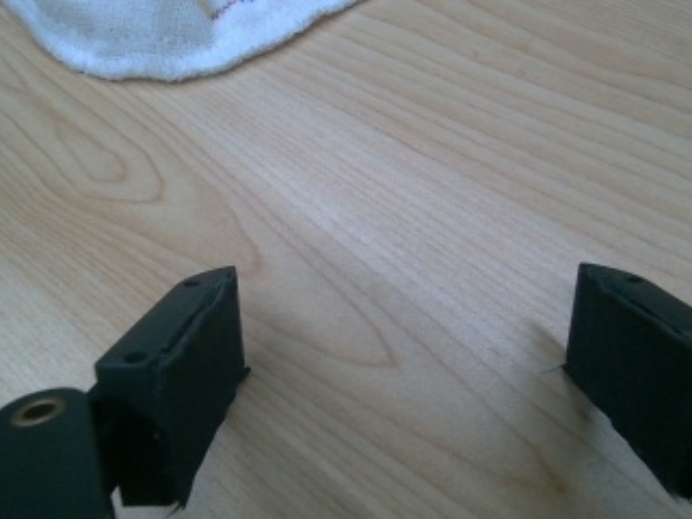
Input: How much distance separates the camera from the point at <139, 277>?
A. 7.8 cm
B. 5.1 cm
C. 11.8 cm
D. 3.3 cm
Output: C.
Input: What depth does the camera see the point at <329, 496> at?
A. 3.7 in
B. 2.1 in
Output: A.
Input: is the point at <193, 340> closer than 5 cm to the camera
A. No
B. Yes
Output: A.
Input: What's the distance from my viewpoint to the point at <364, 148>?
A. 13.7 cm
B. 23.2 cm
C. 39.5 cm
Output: A.
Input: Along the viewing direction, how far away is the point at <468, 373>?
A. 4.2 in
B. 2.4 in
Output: A.
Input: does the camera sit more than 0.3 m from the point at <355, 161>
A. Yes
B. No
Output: B.
